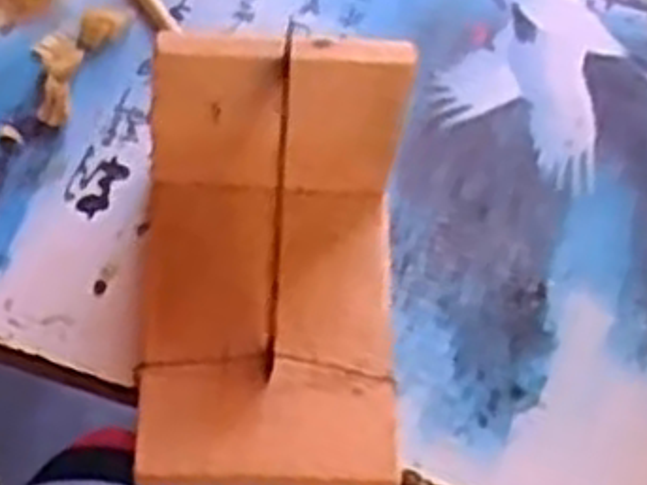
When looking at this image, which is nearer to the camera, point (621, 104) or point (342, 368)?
point (342, 368)

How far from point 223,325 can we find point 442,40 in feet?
0.49

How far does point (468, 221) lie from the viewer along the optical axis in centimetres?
42.6

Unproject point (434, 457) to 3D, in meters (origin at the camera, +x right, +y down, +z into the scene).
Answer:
(0.032, 0.062, 0.379)

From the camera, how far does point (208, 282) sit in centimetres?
38.3

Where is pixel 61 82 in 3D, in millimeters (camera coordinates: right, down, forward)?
(-86, -53, 427)

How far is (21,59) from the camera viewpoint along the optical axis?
43.7 cm

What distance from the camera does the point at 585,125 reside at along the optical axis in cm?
45.2

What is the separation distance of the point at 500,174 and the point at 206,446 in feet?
0.47

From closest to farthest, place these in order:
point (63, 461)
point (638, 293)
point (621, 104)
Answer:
point (638, 293), point (621, 104), point (63, 461)

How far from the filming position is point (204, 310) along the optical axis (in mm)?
378

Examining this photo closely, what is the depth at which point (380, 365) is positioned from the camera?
1.239ft

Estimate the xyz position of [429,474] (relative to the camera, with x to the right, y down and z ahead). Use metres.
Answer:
(0.030, 0.066, 0.376)

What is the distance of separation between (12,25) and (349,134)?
134 mm

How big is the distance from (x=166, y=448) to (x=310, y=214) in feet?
0.29

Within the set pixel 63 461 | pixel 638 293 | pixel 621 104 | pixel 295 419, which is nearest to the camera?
pixel 295 419

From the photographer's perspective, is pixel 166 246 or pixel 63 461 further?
pixel 63 461

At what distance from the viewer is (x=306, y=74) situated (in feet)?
1.20

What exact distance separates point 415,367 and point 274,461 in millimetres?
58

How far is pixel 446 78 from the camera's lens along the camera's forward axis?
457 millimetres

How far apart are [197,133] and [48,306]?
0.07m

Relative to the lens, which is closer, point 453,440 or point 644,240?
point 453,440

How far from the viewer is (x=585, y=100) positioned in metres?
0.46
